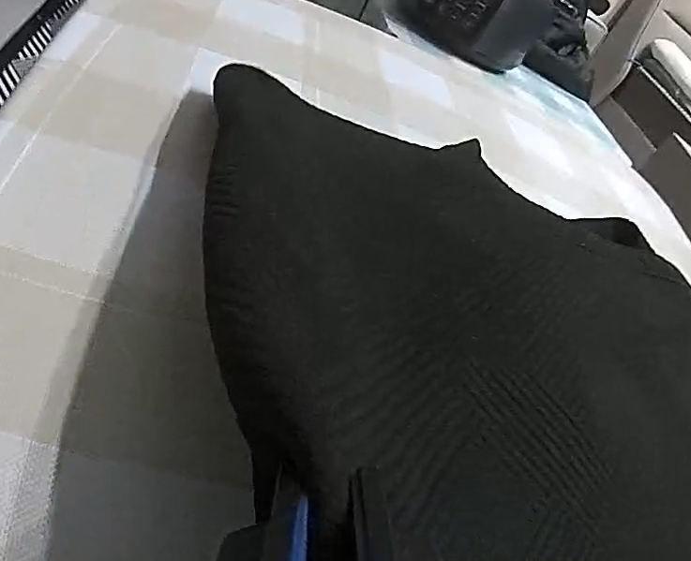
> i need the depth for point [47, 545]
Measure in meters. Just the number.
0.152
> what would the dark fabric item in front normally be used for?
wearing as clothing
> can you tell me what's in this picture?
a gripper is at a piece of black fabric, likely a garment, lying on a beige and white checked cloth, with a dark rounded object in the background.
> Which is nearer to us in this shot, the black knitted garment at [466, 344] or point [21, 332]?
point [21, 332]
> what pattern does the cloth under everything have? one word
checkered
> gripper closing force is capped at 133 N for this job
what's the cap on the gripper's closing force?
133 N
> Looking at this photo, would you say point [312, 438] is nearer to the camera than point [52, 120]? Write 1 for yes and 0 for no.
1
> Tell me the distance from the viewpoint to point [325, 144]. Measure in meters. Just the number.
0.340
